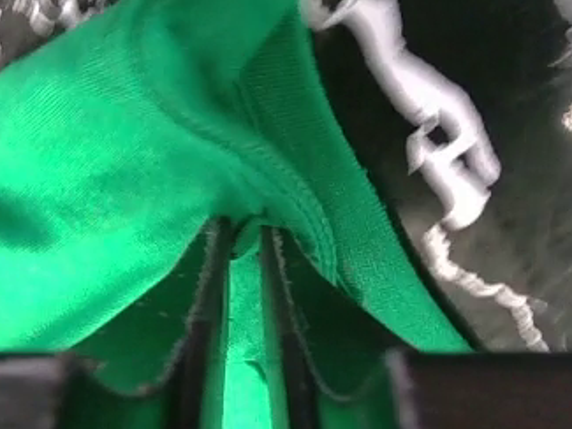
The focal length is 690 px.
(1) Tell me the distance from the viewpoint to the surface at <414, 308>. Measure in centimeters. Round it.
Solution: roughly 15 cm
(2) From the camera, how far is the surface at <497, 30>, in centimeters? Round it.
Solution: roughly 12 cm
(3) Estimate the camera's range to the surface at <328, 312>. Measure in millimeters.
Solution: roughly 97 mm
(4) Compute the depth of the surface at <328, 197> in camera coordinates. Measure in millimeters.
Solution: roughly 138 mm
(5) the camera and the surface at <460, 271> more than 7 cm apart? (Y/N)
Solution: Y
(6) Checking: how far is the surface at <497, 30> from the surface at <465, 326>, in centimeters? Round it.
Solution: roughly 7 cm
